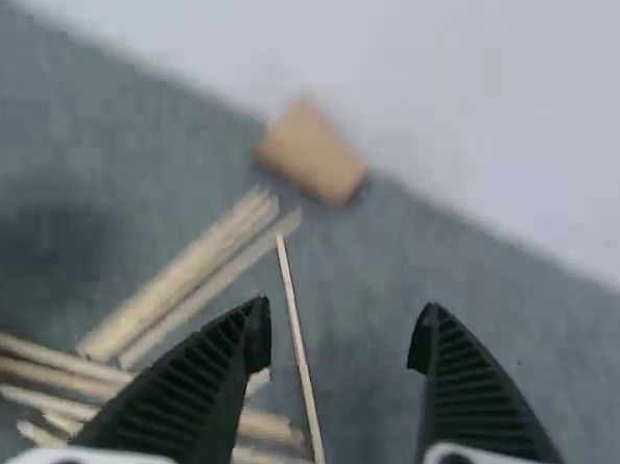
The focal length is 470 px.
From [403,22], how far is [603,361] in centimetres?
35.2

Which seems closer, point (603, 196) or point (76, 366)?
point (76, 366)

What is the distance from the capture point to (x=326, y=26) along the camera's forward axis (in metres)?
0.395

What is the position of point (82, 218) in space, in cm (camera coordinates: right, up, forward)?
(-16.3, 1.0, 33.8)

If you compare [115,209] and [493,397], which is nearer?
[493,397]

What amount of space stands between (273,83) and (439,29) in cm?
15.2

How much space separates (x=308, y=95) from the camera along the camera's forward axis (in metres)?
0.443

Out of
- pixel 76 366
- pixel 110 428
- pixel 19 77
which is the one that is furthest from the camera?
pixel 19 77

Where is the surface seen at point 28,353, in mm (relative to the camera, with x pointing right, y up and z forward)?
(-168, -73, 281)

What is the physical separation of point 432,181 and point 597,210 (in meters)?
0.156

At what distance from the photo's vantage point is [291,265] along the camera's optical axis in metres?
0.372

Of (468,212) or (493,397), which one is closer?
(493,397)

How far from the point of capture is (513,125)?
423mm

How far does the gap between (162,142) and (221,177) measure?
5.9cm

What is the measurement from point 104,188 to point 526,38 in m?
0.343

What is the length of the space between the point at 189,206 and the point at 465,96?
0.826 feet

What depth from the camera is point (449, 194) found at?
1.599 feet

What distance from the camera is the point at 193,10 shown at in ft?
1.332

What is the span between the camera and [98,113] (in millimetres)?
392

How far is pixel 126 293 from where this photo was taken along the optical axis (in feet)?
1.048

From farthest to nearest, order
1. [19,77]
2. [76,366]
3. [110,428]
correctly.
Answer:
[19,77] → [76,366] → [110,428]

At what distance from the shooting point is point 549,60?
0.378 metres

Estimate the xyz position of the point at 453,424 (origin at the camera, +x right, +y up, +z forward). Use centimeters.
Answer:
(2.6, -3.4, 8.6)
